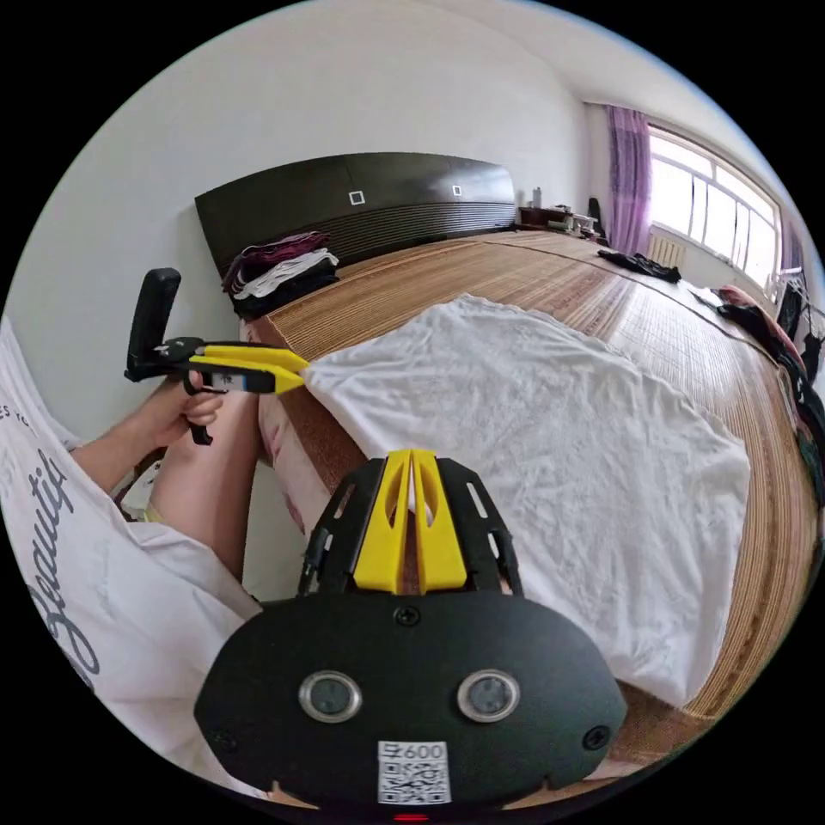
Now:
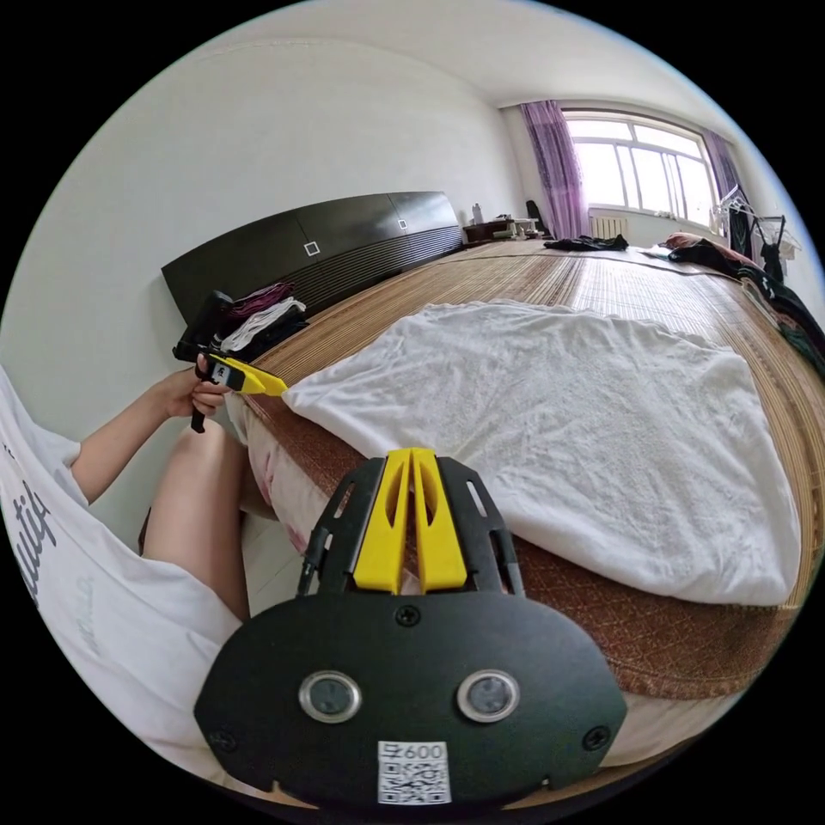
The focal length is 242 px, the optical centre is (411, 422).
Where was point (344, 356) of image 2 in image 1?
[368, 334]
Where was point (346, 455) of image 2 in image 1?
[352, 455]
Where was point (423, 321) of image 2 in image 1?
[455, 315]
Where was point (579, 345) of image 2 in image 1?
[602, 398]
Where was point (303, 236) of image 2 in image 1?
[350, 184]
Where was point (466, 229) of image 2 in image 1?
[521, 210]
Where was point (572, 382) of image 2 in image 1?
[582, 440]
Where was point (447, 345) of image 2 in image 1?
[474, 356]
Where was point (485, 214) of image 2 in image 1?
[545, 200]
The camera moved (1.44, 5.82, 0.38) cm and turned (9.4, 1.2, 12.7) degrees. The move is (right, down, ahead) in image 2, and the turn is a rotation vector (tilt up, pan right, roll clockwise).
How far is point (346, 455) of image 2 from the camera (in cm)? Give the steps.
Same point in image 1: (352, 455)
Lens distortion: small
With the camera's turn undone = (352, 455) rotated by (-9.4, -1.2, -12.7) degrees = (358, 510)
Disparity in y = 510 - 455 = 55 px
Pixels from centre = 510 - 422 = 88 px
Depth = (focal length * move down - pixels from centre * move ahead) / disparity = (242 * 5.82 - 88 * 0.38) / 55 = (1408.44 - 33.44) / 55 = 1375 / 55 = 25.0 cm
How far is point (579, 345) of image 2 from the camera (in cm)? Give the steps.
Same point in image 1: (602, 398)
Lens distortion: too large to triangulate
Depth by eye ~ 27.1 cm
